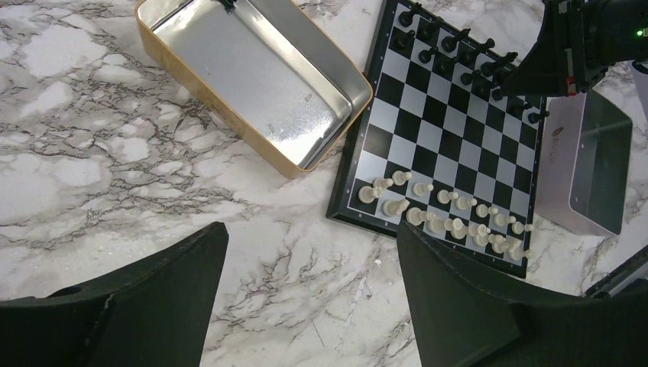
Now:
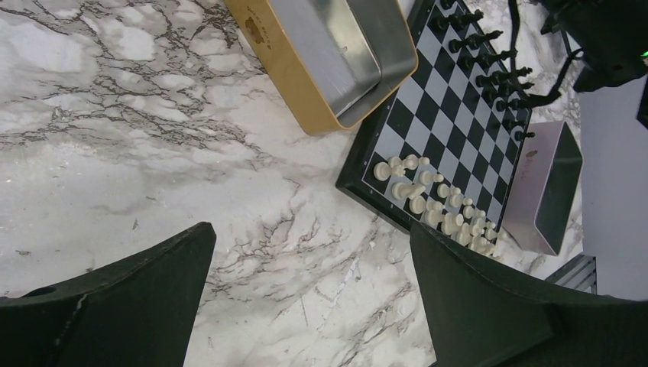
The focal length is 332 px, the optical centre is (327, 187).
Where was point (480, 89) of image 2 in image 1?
[468, 87]
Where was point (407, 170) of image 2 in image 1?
[394, 187]
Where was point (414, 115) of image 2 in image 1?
[393, 133]
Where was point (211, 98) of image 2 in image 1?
[198, 172]
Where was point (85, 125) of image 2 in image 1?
[109, 217]
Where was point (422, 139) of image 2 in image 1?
[408, 153]
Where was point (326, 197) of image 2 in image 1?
[319, 228]
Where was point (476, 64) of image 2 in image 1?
[457, 64]
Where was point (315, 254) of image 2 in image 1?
[318, 280]
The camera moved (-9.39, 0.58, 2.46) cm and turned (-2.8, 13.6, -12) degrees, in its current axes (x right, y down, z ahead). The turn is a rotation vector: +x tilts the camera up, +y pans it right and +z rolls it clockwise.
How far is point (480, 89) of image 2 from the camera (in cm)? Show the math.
Same point in image 1: (468, 87)
Lens distortion: small
Corrected for the turn = (468, 87) rotated by (2.8, -13.6, 12) degrees = (402, 99)
Parallax in x = 402 - 480 = -78 px
Pixels from centre = 402 - 327 = 75 px
Depth = (focal length * move right - pixels from centre * move ahead) / parallax = (332 * (-9.39) - 75 * 2.46) / (-78) = (-3117.48 - 184.5) / (-78) = -3301.98 / (-78) = 42.3 cm
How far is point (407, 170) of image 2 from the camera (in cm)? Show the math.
Same point in image 1: (394, 187)
Lens distortion: small
Corrected for the turn = (394, 187) rotated by (2.8, -13.6, 12) degrees = (315, 176)
Parallax in x = 315 - 407 = -92 px
Pixels from centre = 315 - 327 = -12 px
Depth = (focal length * move right - pixels from centre * move ahead) / parallax = (332 * (-9.39) - (-12) * 2.46) / (-92) = (-3117.48 - (-29.52)) / (-92) = -3087.96 / (-92) = 33.6 cm
